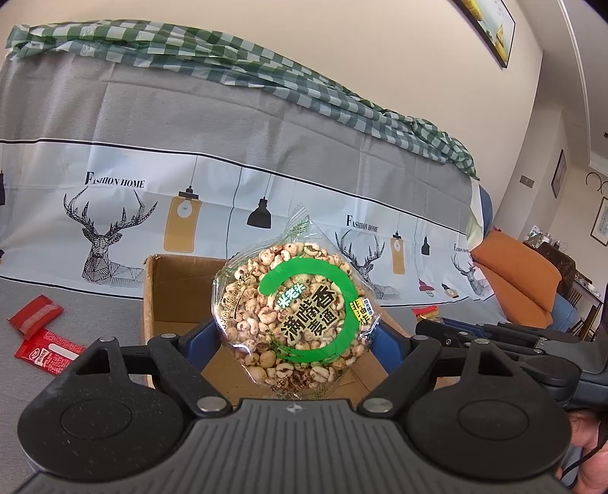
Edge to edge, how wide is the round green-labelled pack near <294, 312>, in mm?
About 70 mm.
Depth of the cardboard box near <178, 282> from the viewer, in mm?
I'd estimate 316 mm.
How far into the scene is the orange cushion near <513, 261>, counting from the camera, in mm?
Maybe 978 mm.
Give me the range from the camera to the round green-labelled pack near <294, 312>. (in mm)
I'd estimate 125 mm.
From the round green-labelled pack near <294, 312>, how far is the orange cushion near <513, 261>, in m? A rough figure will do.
Approximately 1.28 m.
